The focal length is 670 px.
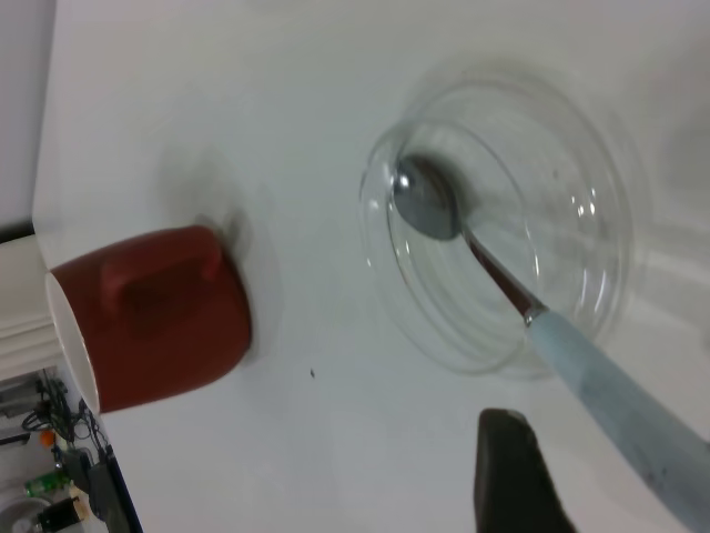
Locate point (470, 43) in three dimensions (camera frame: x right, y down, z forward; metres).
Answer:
(0.034, -0.064, 0.189)

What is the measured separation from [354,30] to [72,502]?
2.451 m

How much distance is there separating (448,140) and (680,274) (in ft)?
0.258

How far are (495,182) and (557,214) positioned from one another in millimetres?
22

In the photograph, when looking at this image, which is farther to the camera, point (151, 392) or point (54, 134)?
point (54, 134)

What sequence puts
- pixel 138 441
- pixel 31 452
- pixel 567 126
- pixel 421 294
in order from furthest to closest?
pixel 31 452
pixel 138 441
pixel 421 294
pixel 567 126

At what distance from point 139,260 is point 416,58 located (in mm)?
178

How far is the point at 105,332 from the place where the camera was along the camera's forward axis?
1.090 ft

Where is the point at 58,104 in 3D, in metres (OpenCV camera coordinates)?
(-0.261, -0.151, 0.612)

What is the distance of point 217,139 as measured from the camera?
0.348 meters

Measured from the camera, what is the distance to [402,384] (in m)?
0.271

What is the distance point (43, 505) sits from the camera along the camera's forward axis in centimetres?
237.0

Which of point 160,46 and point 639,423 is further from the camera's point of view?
point 160,46

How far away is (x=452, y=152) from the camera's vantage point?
0.679 feet

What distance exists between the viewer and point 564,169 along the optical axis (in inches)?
6.92

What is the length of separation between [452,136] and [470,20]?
0.034 metres

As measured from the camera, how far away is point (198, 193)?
39.5cm

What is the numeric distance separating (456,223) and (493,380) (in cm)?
5.5

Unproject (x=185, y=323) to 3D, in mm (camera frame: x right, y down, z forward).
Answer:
(-85, 27, 353)

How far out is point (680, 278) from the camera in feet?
0.520

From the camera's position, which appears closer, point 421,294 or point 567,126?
point 567,126

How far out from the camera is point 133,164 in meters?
0.478

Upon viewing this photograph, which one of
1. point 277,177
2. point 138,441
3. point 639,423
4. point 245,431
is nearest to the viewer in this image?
point 639,423
